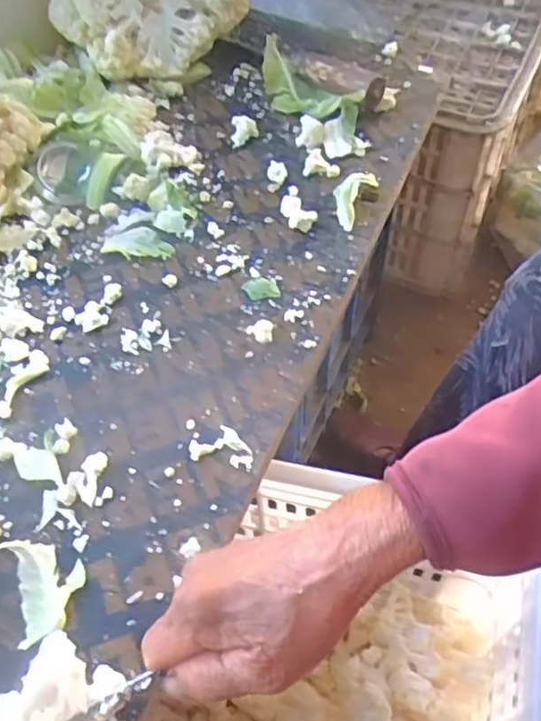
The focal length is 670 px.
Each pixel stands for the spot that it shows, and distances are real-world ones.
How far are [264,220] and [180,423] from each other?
7.97 inches

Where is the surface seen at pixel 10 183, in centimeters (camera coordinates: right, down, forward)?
(-21.3, -14.3, 55.4)

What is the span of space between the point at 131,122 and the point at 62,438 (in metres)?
0.319

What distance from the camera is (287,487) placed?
50.4cm

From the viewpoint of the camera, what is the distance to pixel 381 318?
0.991m

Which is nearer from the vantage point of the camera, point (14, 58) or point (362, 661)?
point (362, 661)

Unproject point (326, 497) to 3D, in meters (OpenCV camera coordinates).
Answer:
(0.042, 0.104, 0.503)

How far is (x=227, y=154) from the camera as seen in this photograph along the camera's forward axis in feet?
1.985

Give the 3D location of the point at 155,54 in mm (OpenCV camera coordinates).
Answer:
(-106, -280, 633)

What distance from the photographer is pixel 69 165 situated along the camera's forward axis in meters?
0.564

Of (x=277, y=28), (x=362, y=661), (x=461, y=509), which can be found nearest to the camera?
(x=461, y=509)

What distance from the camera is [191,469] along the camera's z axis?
1.383 feet

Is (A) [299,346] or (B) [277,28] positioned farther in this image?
(B) [277,28]

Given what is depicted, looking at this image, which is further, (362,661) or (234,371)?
(362,661)

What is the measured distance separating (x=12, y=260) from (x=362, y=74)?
1.125ft

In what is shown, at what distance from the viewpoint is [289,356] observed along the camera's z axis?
0.473 m

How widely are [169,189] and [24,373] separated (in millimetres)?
193

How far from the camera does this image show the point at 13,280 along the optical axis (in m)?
0.517

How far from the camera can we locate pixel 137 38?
625mm

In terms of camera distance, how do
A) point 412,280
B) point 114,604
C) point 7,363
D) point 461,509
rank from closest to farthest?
point 461,509, point 114,604, point 7,363, point 412,280

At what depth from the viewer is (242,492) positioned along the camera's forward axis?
0.411m

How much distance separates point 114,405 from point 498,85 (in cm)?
60.6

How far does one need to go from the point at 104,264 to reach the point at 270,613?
0.331 m
